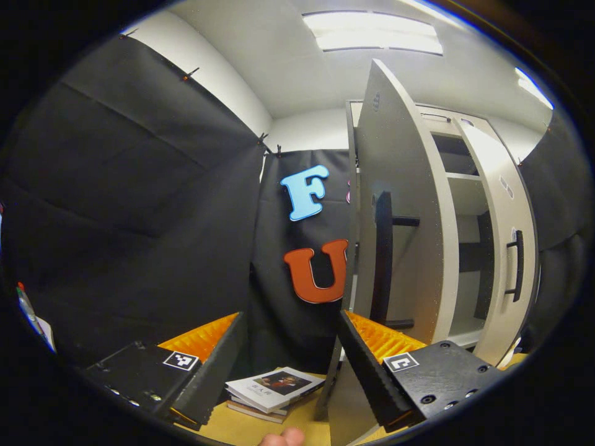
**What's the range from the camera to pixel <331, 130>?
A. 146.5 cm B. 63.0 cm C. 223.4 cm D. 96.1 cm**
A.

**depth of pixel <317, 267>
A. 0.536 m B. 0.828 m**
B.

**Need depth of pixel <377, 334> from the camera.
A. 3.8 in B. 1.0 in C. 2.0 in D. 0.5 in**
A.

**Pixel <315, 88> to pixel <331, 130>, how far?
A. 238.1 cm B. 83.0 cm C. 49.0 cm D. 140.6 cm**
C.

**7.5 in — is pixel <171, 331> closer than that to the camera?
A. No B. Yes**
A.

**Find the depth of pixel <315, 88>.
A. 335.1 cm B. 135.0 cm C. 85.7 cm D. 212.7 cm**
B.

